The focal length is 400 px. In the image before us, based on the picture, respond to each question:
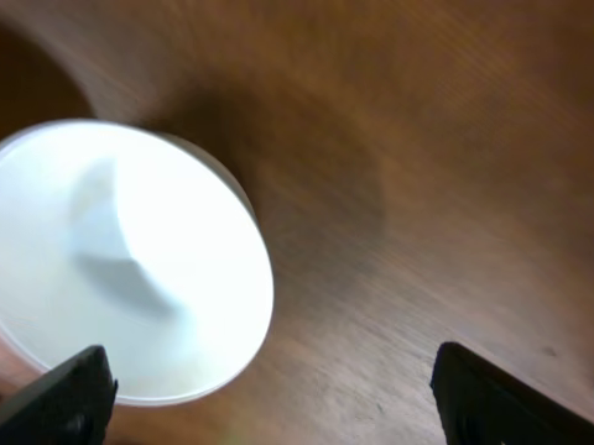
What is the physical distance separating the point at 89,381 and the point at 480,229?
168 mm

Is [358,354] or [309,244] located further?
[358,354]

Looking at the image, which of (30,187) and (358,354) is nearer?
(30,187)

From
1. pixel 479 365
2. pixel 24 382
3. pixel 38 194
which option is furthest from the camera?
pixel 24 382

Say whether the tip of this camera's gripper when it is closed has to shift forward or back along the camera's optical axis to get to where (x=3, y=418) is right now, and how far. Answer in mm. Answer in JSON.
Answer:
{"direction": "back", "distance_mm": 36}

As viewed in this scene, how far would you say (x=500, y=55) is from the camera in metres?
0.160

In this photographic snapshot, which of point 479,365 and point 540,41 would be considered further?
point 540,41

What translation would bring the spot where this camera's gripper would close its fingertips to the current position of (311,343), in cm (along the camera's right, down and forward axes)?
(1.3, 3.1, 12.1)

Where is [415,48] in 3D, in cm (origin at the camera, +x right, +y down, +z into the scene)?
(4.7, -6.9, 16.1)

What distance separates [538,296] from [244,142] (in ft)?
0.520

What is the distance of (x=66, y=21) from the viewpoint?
16.2cm

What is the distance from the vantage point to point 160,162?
182mm

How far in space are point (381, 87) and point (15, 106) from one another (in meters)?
0.164

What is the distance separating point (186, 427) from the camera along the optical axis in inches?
9.62

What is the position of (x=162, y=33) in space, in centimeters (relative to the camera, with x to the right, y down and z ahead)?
(-5.5, -7.8, 16.2)

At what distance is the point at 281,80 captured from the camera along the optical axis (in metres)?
0.167

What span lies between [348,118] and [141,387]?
0.520ft

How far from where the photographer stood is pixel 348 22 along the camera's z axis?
6.23 inches

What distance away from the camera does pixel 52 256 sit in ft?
0.635

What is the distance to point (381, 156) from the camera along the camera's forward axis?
177mm

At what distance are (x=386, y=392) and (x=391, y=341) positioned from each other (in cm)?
3.5

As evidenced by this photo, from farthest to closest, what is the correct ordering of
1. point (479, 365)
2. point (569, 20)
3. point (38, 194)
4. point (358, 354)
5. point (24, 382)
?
point (24, 382)
point (358, 354)
point (38, 194)
point (569, 20)
point (479, 365)

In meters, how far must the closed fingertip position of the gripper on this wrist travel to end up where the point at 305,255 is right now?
0.104

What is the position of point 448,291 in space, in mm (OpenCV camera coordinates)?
(74, 34, 200)

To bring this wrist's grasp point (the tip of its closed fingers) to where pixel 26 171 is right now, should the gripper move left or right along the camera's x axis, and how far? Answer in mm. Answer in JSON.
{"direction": "left", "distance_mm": 106}

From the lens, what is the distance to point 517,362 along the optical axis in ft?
0.700

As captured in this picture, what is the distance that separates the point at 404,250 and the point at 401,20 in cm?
9.9
